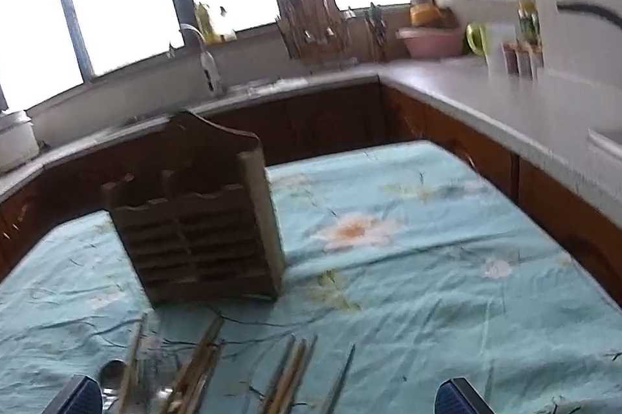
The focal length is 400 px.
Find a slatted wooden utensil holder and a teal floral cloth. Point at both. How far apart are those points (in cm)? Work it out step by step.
Slatted wooden utensil holder: at (196, 224), depth ≈ 34.8 cm
Teal floral cloth: at (412, 261), depth ≈ 37.3 cm
Difference across the image ≈ 20.7 cm
Depth difference = 37.3 - 34.8 = 2.5 cm
Total distance = √(difference across the image² + depth difference²) = √(20.7² + 2.5²) = 20.9 cm
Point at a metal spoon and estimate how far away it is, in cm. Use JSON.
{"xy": [110, 375], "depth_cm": 31.6}
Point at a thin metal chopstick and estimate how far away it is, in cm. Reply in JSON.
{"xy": [329, 402], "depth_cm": 25.8}
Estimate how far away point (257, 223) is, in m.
0.34
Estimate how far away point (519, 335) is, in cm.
25.9
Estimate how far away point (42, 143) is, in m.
2.00
